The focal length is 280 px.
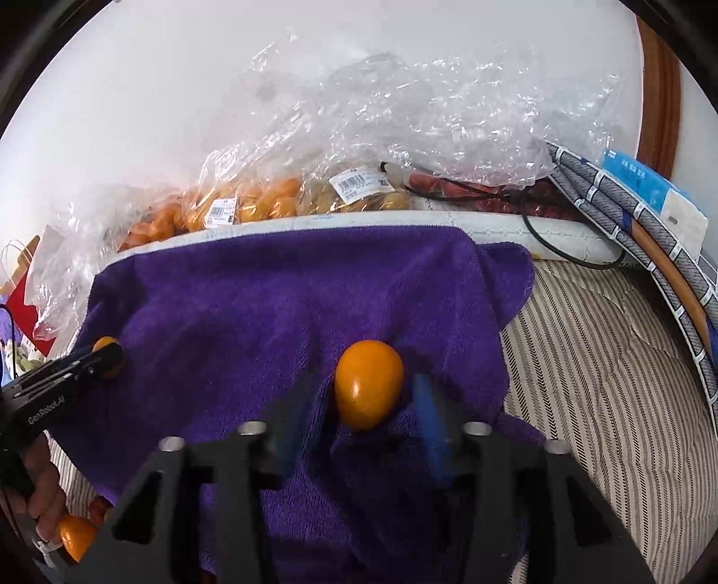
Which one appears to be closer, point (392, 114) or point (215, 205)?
point (392, 114)

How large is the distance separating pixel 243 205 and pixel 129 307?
161 millimetres

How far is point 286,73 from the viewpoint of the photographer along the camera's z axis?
0.23 meters

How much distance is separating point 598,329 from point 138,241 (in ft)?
1.59

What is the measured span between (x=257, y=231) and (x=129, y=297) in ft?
0.53

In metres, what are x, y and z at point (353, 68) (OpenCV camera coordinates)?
(-0.012, -0.271, 0.230)

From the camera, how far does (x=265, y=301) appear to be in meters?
0.19

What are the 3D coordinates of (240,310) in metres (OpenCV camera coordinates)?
(-0.090, 0.004, 0.187)

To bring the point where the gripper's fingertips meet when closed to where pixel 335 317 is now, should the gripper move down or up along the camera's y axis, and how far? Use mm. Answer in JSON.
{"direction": "up", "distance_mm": 29}

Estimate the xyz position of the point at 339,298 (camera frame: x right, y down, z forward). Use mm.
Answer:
(-16, -4, 178)

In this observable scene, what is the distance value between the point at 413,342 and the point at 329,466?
0.257 feet

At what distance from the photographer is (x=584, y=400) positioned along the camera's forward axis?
0.12 m

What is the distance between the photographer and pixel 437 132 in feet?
0.77

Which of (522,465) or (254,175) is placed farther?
(254,175)

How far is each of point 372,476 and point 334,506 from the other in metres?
0.02

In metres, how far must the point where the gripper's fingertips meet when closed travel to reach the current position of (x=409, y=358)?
0.03

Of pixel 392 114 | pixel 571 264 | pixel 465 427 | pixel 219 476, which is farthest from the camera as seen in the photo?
pixel 392 114

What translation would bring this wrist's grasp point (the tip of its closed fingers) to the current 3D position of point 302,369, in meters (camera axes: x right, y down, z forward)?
(-0.035, -0.001, 0.019)

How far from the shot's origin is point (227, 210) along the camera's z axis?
0.26 metres

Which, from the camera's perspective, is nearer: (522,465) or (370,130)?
(522,465)

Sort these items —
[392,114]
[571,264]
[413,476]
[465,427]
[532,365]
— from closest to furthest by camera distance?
[465,427] < [413,476] < [532,365] < [571,264] < [392,114]

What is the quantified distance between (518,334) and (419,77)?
0.26 metres

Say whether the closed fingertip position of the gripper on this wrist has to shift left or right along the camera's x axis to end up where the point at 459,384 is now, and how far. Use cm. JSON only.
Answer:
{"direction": "right", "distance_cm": 4.0}

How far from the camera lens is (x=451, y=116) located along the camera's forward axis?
229 mm

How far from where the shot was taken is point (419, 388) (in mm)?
100

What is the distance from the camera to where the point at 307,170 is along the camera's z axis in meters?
0.27

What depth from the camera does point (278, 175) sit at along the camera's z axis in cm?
27.1
